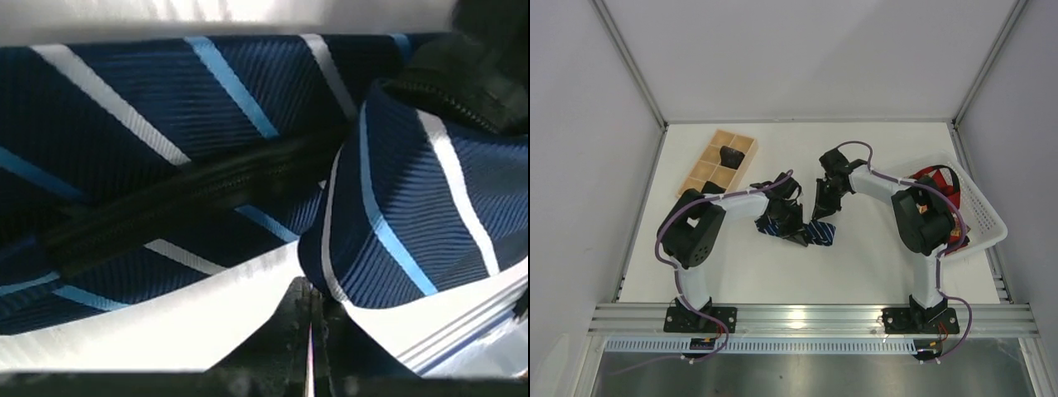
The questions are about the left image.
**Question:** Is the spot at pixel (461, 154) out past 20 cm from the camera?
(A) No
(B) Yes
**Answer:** (A) No

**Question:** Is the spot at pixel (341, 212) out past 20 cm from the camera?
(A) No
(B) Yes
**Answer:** (A) No

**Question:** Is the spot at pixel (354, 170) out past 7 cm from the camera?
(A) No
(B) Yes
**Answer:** (B) Yes

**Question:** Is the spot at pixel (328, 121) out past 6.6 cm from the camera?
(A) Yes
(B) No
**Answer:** (A) Yes

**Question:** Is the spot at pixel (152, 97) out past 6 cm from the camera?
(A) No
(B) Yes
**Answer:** (B) Yes

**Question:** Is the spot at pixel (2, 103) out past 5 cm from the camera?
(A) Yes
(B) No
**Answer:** (A) Yes

